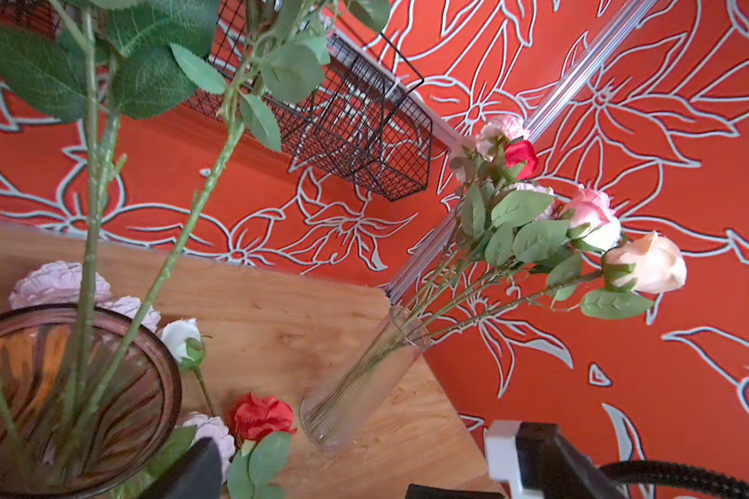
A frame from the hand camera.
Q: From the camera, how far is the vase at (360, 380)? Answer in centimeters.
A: 48.0cm
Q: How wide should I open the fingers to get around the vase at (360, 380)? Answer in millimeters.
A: 74mm
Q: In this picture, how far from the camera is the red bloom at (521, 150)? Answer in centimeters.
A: 48.9cm
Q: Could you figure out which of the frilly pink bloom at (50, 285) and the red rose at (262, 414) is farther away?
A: the red rose
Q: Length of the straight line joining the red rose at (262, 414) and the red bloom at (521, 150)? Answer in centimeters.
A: 44.6cm
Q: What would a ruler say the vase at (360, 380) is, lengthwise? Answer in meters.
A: 0.211m
